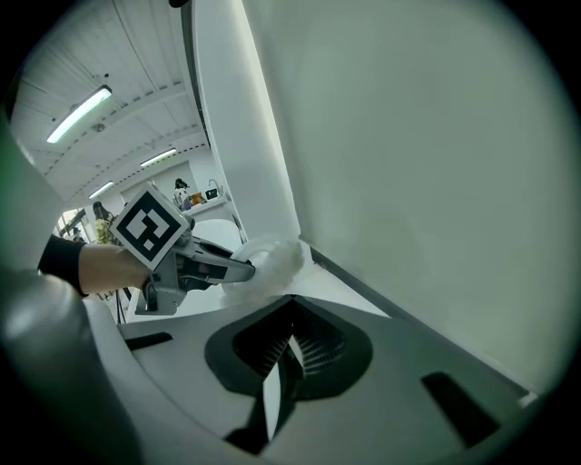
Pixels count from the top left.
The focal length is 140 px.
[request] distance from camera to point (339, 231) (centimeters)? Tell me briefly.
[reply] The z-distance from the camera to point (339, 231) is 26.8 centimeters.
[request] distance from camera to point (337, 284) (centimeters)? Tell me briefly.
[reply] The z-distance from the camera to point (337, 284) is 46.8 centimeters.
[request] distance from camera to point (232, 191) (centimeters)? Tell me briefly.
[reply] The z-distance from the camera to point (232, 191) is 33.7 centimeters.
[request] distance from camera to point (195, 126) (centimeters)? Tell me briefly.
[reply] The z-distance from the camera to point (195, 126) is 268.7 centimeters.
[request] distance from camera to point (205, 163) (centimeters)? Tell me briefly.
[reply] The z-distance from the camera to point (205, 163) is 421.6 centimeters.
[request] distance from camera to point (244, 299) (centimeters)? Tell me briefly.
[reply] The z-distance from the camera to point (244, 299) is 19.7 centimeters.
